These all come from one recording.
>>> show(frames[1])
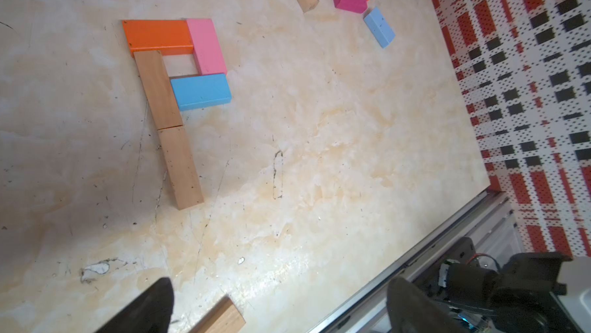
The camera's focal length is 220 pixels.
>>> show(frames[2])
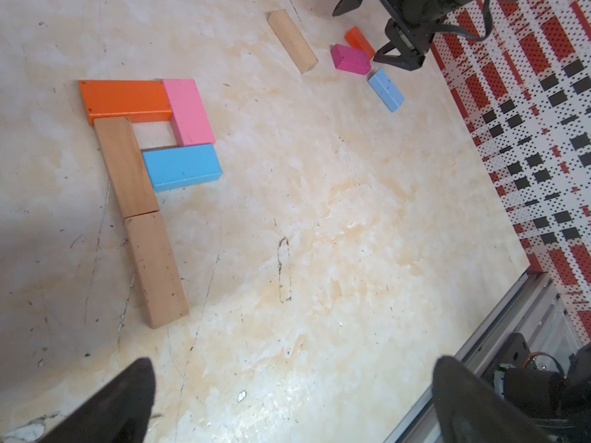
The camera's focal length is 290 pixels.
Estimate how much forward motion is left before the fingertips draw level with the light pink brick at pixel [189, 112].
20.0 centimetres.
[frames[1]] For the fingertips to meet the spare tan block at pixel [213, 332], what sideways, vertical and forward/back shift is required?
Left 6.2 centimetres, down 13.8 centimetres, forward 5.7 centimetres.
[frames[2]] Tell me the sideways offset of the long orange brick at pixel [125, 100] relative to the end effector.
Left 13.3 centimetres.
